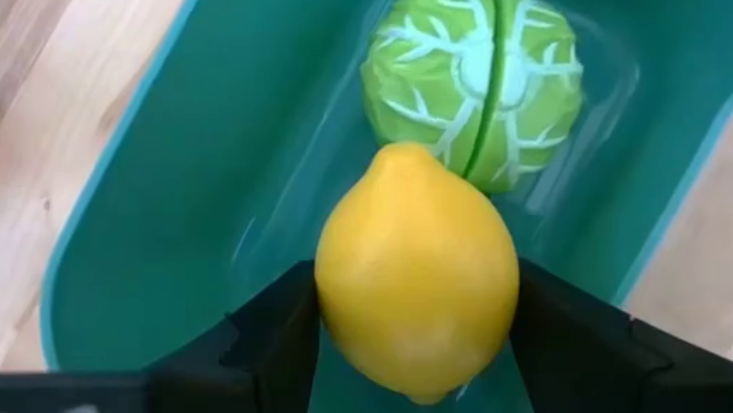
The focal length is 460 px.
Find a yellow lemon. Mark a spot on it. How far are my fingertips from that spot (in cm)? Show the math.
Where the fingertips would meet: pixel (412, 277), depth ≈ 10.9 cm
Yellow lemon: pixel (417, 273), depth ≈ 8.0 cm
Ahead = object depth − fingertip depth = 8.0 − 10.9 = -2.9 cm
Right of the fingertips ≈ -0.2 cm
Down from the fingertips ≈ -0.6 cm
Total distance = √(ahead² + right² + down²) = √((-2.9)² + (-0.2)² + (-0.6)²) = 3.0 cm
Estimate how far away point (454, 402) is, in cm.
13.1
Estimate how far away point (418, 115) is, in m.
0.100
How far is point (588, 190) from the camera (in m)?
0.128
